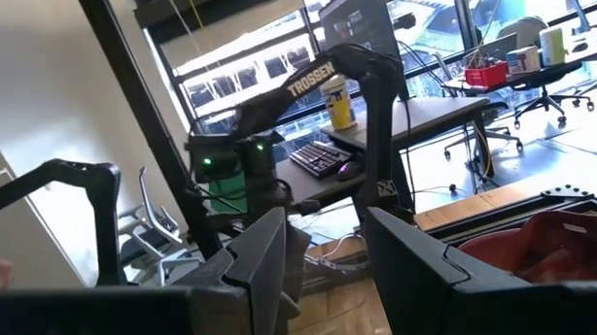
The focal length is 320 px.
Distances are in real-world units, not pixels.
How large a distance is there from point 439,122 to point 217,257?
1.103 metres

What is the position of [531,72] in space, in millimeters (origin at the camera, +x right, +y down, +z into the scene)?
(1508, -617, 2009)

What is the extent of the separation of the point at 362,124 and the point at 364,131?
10.7cm

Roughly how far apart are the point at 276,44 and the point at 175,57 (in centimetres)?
117.7

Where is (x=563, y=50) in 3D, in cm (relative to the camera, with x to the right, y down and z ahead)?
(166.3, -73.8, 194.4)

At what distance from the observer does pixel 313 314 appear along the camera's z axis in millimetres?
601

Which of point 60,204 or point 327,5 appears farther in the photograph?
point 60,204

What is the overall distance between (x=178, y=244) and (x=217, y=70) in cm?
197.1

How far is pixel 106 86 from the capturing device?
10.579ft

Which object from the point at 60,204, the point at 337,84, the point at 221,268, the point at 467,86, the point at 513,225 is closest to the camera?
the point at 221,268

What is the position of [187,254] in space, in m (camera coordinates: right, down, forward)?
(-1.058, 0.833, 3.002)

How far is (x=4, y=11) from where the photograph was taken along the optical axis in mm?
2553

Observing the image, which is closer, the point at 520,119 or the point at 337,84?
the point at 337,84

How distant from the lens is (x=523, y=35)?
2.213 meters

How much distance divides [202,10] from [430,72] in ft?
8.594

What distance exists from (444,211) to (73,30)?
3732 millimetres

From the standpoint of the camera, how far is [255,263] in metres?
0.066

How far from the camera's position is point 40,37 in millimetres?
2754

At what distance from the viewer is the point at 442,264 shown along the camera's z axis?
65mm

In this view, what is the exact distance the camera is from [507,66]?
2075 millimetres

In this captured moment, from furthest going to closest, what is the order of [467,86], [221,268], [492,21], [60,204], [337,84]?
[492,21]
[60,204]
[467,86]
[337,84]
[221,268]

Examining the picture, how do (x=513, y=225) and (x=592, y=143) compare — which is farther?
(x=592, y=143)

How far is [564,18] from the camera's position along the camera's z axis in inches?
127.85
